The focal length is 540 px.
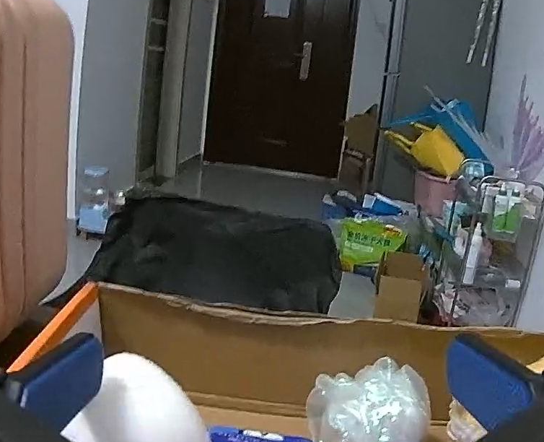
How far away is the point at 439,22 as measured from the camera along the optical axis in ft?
8.360

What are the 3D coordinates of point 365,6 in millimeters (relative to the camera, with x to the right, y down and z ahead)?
(781, -1792, 4226)

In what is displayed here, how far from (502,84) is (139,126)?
2.183 m

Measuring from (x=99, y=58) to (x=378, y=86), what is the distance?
2.562 meters

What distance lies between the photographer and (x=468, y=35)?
2.546 m

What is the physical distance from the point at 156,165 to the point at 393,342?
381.7 centimetres

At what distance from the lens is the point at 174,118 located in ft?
12.718

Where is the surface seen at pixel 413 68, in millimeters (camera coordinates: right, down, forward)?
(726, -779, 2626)

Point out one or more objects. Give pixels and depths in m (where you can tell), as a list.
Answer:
- cardboard box (280, 339): 0.296 m
- crumpled clear plastic bag (370, 414)

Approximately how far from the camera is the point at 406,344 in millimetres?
293

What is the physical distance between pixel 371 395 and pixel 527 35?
2.226m

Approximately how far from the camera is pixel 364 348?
0.295 metres

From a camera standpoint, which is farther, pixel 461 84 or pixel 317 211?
pixel 317 211

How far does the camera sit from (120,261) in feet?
3.603

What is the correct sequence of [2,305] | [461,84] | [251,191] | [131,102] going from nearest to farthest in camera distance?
[2,305], [461,84], [131,102], [251,191]

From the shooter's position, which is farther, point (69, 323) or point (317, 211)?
point (317, 211)

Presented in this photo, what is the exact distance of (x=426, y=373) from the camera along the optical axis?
0.298 meters

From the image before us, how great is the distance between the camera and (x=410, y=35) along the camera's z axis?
2585 millimetres
